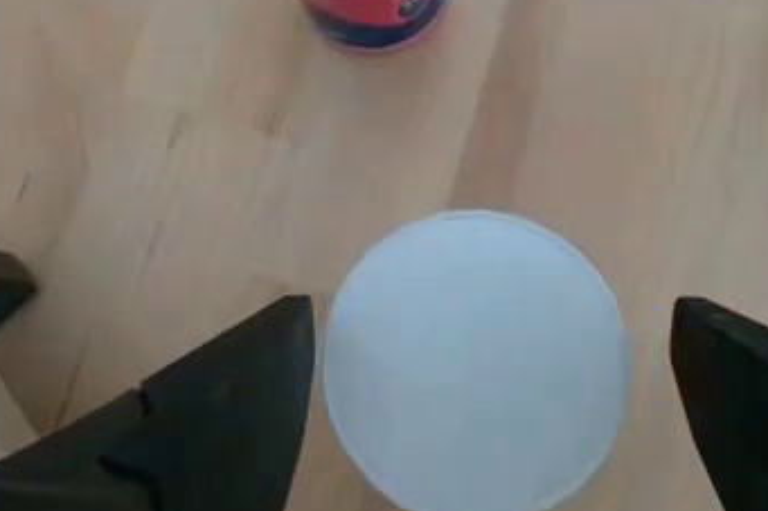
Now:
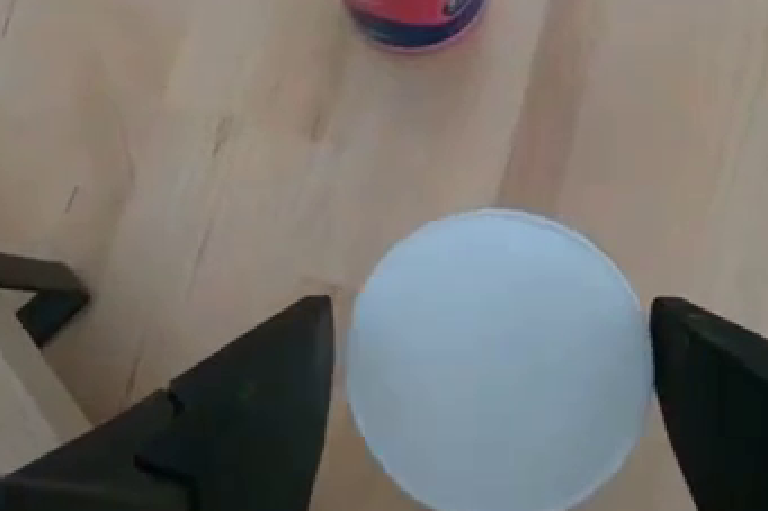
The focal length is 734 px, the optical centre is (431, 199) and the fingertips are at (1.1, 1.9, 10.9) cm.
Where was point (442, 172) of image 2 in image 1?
[397, 171]
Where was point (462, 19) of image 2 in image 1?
[419, 20]
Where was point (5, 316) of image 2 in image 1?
out of view
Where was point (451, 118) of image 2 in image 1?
[408, 118]
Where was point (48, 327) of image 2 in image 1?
out of view
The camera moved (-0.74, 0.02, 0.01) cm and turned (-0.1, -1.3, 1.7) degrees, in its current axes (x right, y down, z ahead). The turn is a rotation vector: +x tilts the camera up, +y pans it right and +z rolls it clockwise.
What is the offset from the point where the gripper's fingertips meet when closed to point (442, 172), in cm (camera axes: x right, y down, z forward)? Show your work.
In image 1: (397, 171)
Lens distortion: small
Corrected for the turn = (397, 171) rotated by (0.1, 1.3, -1.7) degrees = (413, 171)
Shift in x = 413 - 442 = -29 px
Pixels from centre = 413 - 431 = -18 px
Depth = (focal length * move right - pixels from centre * move ahead) / shift = (734 * (-0.74) - (-18) * 0.01) / (-29) = (-543.16 - (-0.18)) / (-29) = -542.98 / (-29) = 18.7 cm
Right of the camera = (x - centre x) * depth / focal length = (442 - 431) * 18.7 / 734 = 0.3 cm
Down from the camera = (y - centre y) * depth / focal length = (172 - 199) * 18.7 / 734 = -0.7 cm
Offset = (right, down, depth) - fingertips = (0.3, -0.7, 18.7) - (1.1, 1.9, 10.9) = (-0.8, -2.6, 7.8) cm
Between the fingers? no
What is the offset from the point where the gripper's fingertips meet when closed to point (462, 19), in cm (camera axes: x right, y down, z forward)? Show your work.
In image 1: (419, 20)
Lens distortion: small
Corrected for the turn = (419, 20) rotated by (0.1, 1.3, -1.7) degrees = (430, 19)
Shift in x = 430 - 462 = -32 px
Pixels from centre = 430 - 431 = -1 px
Depth = (focal length * move right - pixels from centre * move ahead) / shift = (734 * (-0.74) - (-1) * 0.01) / (-32) = (-543.16 - (-0.01)) / (-32) = -543.15 / (-32) = 17.0 cm
Right of the camera = (x - centre x) * depth / focal length = (462 - 431) * 17.0 / 734 = 0.7 cm
Down from the camera = (y - centre y) * depth / focal length = (19 - 199) * 17.0 / 734 = -4.2 cm
Offset = (right, down, depth) - fingertips = (0.7, -4.2, 17.0) - (1.1, 1.9, 10.9) = (-0.4, -6.1, 6.1) cm
Between the fingers? no
